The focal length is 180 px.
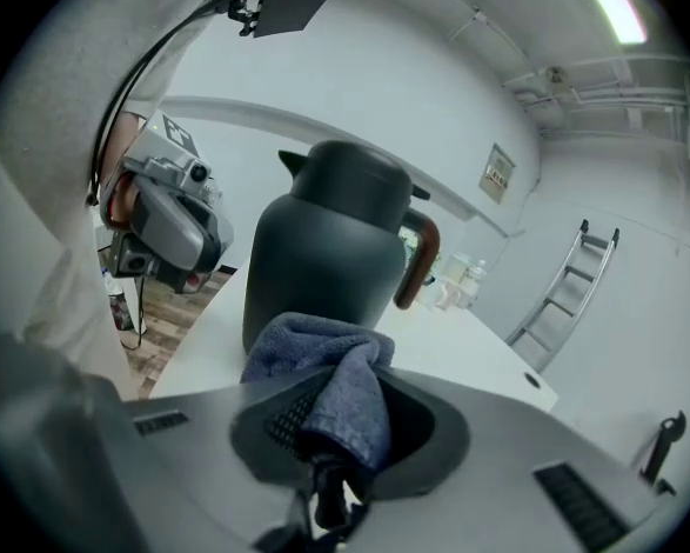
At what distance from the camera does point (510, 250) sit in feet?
5.441

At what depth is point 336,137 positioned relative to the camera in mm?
1240

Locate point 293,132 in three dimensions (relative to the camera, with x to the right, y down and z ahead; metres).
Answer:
(-0.424, -1.165, 1.192)

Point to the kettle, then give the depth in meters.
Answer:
(322,261), 0.107 meters

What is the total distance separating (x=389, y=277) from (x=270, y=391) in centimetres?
9.8

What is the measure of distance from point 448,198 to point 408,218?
73.30 inches

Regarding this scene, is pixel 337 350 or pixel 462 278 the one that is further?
pixel 462 278

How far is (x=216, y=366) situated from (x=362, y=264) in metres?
0.175

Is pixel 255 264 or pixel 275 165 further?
pixel 275 165

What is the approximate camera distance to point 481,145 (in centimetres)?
123.6

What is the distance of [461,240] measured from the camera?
5.553 ft

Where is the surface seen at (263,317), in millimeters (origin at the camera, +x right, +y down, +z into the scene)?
(-64, 32, 131)

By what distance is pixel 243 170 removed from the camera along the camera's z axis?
4.141 feet

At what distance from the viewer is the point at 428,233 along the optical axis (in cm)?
16.3

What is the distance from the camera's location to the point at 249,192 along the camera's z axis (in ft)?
4.413

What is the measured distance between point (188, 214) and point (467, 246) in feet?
7.233

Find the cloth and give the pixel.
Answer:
(354,405)

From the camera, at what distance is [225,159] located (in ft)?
3.927

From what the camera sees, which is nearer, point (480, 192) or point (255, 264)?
point (255, 264)
